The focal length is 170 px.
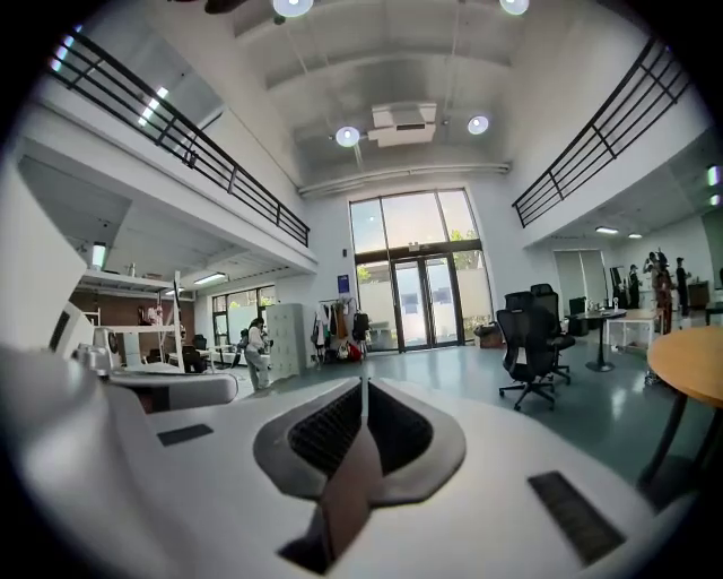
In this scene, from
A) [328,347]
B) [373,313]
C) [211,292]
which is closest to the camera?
[328,347]

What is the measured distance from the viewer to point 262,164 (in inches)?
106.99

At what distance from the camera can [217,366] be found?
403.0 centimetres

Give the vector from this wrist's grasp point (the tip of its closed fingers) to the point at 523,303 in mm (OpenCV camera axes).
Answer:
(1349, 29, 1053)

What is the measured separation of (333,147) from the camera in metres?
3.733

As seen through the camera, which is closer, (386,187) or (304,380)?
(304,380)

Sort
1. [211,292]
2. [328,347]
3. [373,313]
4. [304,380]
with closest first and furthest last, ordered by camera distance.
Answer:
[304,380]
[328,347]
[373,313]
[211,292]

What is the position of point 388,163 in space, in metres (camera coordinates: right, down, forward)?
(0.573, -3.560, 3.970)

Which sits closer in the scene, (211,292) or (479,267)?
(479,267)

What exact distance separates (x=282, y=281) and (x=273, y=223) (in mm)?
1808

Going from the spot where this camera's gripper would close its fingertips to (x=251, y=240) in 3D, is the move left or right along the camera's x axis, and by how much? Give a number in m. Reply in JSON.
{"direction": "left", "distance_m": 1.748}

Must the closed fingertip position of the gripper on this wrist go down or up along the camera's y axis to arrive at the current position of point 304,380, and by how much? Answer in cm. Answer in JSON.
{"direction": "down", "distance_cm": 155.0}

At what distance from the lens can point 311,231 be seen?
4350 millimetres

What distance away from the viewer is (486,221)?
371.6 centimetres

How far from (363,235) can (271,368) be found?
13.548ft

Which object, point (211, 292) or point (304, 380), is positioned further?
point (211, 292)

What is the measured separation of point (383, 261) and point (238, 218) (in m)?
3.208

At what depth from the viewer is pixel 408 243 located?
421.4 centimetres

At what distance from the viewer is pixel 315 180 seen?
14.117 ft

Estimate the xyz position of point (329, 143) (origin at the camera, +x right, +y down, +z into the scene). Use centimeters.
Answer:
(-98.7, -395.9, 356.1)

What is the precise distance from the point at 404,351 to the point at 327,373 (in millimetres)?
1956

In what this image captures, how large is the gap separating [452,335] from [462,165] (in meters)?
4.419

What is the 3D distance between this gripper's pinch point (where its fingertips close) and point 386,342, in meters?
4.219

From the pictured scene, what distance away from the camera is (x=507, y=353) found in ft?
4.388

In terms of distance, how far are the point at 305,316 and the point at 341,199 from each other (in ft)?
10.848

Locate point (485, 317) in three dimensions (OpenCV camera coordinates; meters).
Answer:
(2.976, 0.582, 3.785)

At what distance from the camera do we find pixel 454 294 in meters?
3.952
